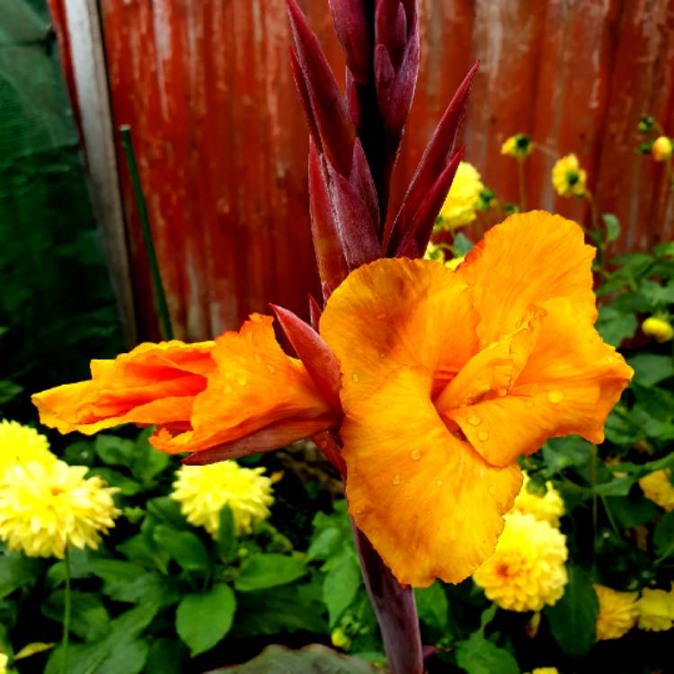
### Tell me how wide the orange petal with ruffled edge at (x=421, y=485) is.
63 millimeters

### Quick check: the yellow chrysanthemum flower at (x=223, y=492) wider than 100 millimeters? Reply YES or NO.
NO

